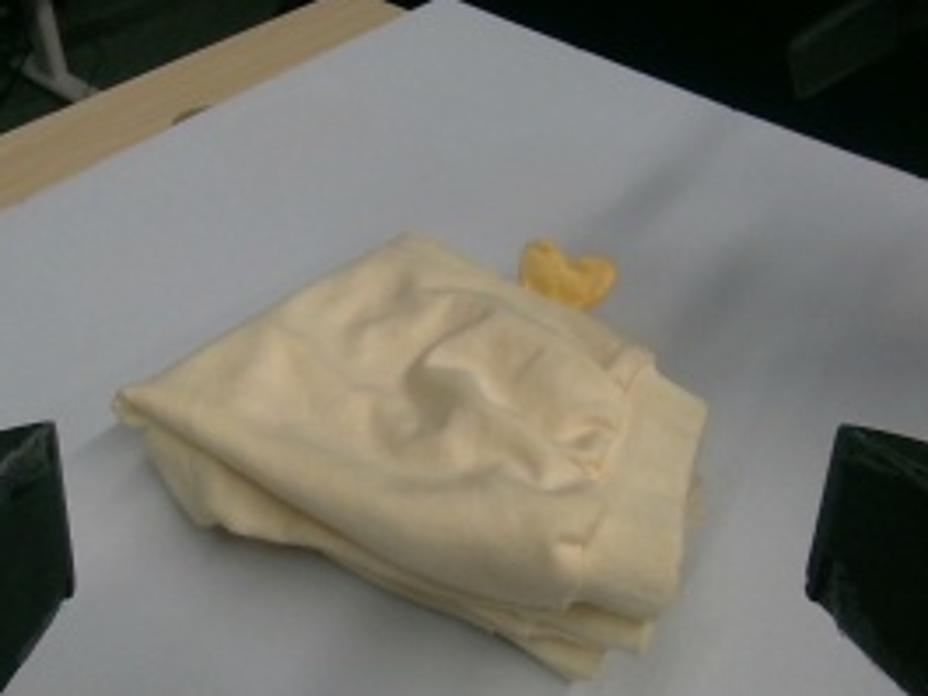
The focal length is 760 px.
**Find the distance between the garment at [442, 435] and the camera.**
257 mm

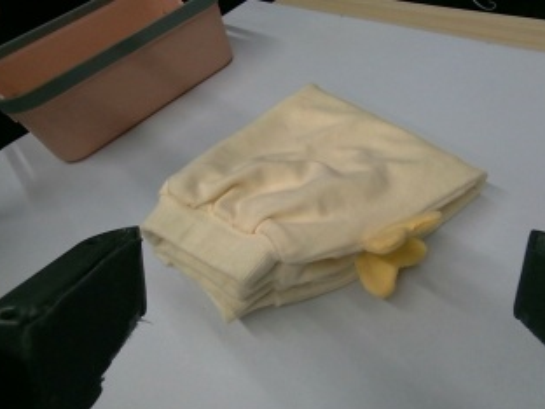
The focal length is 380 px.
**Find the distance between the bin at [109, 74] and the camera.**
391 mm

